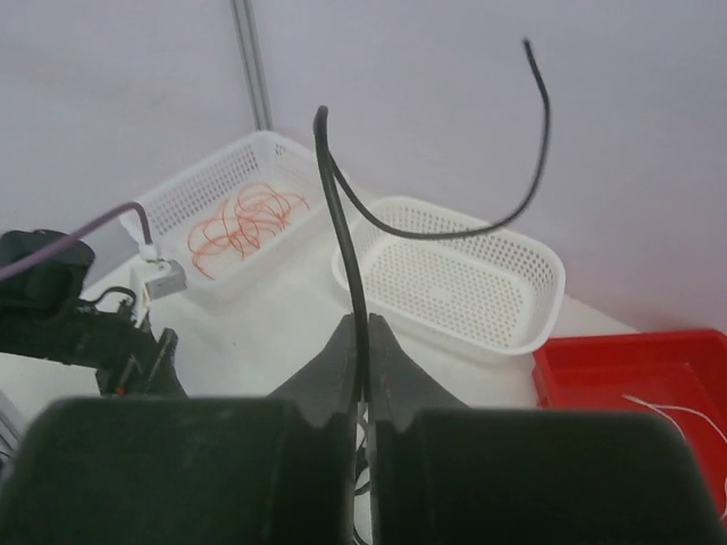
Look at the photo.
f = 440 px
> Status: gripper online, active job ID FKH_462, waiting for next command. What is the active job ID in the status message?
The active job ID is FKH_462.
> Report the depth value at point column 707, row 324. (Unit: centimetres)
65.9
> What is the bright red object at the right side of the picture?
It is a red plastic bin or tray.
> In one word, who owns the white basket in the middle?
Unknown; the photo can't show that.
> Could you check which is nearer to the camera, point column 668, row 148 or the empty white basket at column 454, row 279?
point column 668, row 148
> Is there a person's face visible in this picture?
No, there isn't.
